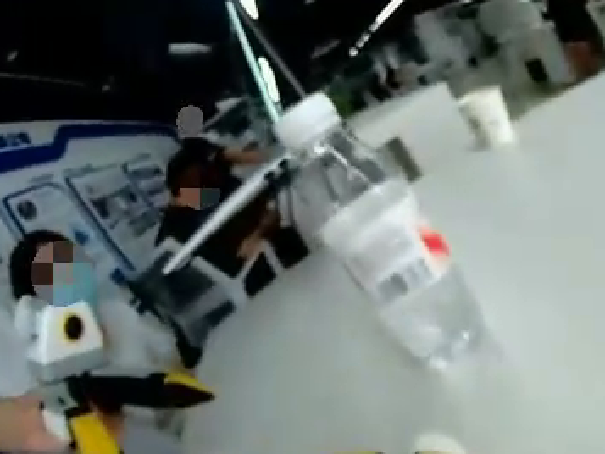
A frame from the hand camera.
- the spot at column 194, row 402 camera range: 27.5 centimetres
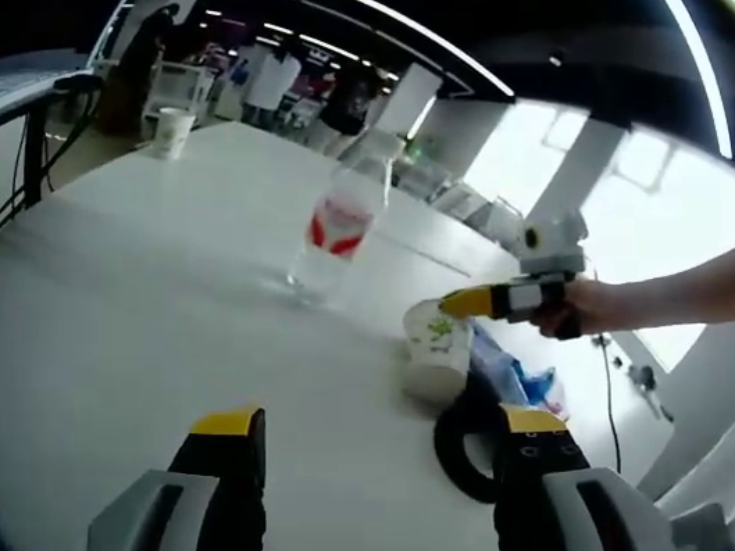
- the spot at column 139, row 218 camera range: 25.1 centimetres
